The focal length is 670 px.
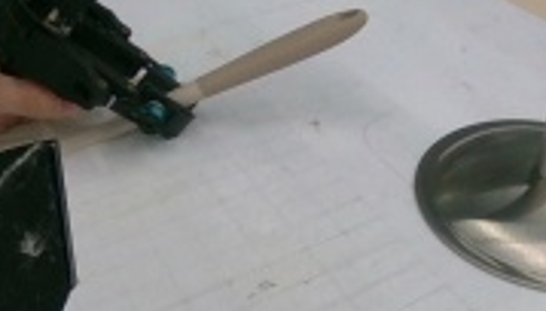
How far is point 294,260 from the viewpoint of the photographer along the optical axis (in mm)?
351

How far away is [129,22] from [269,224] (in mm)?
288

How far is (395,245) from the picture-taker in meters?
0.356

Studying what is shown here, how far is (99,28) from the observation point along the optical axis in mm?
421

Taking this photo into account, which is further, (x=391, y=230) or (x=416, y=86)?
(x=416, y=86)

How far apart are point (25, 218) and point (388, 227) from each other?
0.303 metres

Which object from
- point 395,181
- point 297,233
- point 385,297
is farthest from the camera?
point 395,181

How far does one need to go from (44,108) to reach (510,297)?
28.6 centimetres

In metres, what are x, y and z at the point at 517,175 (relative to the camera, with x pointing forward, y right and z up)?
(0.388, 0.144, -0.012)

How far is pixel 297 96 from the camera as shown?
47.7cm

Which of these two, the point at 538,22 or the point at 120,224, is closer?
the point at 120,224

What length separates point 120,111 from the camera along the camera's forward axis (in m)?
0.413

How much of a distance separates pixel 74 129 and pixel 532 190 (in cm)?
29.6

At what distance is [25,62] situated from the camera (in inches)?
15.13

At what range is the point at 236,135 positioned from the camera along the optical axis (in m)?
0.441

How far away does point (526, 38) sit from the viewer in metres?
0.536

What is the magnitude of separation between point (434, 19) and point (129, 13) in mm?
270

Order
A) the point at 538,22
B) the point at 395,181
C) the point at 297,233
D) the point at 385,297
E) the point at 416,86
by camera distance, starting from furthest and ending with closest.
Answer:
the point at 538,22, the point at 416,86, the point at 395,181, the point at 297,233, the point at 385,297

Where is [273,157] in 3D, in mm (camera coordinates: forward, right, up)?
(422, 0, -1)

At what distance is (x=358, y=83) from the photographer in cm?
48.9

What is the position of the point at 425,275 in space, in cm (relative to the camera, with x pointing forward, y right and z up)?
(33.9, 7.8, -6.1)

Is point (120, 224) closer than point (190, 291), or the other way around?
point (190, 291)

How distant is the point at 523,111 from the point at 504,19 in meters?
0.140
